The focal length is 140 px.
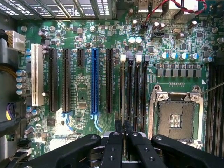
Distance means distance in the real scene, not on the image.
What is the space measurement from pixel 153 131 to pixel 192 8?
166 mm

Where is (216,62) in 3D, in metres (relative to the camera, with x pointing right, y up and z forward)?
(0.144, 0.031, 0.186)

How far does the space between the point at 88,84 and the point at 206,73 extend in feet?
0.557

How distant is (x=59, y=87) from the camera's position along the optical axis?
20.2cm

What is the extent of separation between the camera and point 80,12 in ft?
0.586

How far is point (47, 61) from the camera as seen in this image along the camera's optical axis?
7.90 inches

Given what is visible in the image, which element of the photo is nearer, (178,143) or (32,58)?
(178,143)

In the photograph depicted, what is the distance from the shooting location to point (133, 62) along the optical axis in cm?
19.3

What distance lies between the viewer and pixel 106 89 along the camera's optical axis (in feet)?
0.645

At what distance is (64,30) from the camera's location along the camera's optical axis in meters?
0.198

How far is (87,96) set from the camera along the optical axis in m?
0.202

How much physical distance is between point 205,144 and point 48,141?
234 mm

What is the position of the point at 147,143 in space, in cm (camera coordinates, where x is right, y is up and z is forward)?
(2.5, -4.1, 9.6)

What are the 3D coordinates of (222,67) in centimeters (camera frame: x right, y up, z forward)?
(15.3, 2.6, 18.9)

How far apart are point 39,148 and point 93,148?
154mm

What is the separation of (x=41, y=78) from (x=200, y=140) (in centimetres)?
24.6

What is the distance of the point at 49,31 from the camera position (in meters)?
0.199

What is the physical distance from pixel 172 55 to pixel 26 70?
0.694 feet

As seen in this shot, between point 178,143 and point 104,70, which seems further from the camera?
point 104,70

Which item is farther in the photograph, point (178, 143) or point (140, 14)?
point (140, 14)

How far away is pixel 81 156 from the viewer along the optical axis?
9.3 cm
